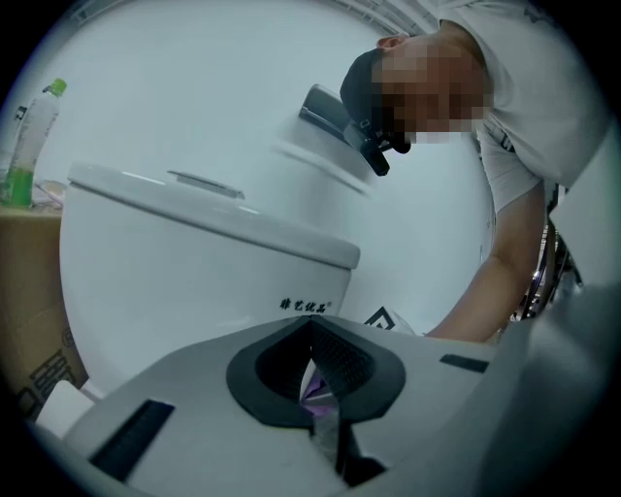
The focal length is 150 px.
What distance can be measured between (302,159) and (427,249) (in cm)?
63.5

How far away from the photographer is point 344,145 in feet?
1.231

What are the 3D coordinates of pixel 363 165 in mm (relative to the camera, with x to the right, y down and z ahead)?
(163, -248, 402)

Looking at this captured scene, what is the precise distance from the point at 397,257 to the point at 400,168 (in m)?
0.335

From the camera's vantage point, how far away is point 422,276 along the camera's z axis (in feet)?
1.843

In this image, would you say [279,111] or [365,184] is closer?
[279,111]

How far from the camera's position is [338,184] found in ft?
1.245

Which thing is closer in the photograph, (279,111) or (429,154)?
(279,111)

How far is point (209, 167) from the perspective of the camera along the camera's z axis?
27.3 centimetres

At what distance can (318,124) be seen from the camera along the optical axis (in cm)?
33.7

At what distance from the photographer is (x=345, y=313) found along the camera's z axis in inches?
17.16

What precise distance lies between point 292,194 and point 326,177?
0.106 m

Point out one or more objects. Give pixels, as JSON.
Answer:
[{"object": "green bottle", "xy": [27, 135]}]

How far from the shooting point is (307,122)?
33.1cm

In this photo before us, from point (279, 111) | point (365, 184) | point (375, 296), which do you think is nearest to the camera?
point (279, 111)

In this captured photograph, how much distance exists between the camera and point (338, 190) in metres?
0.381

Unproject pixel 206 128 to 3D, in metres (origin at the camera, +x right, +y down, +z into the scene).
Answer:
(-0.254, -0.287, 0.254)

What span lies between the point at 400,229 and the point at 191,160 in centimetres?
65.5
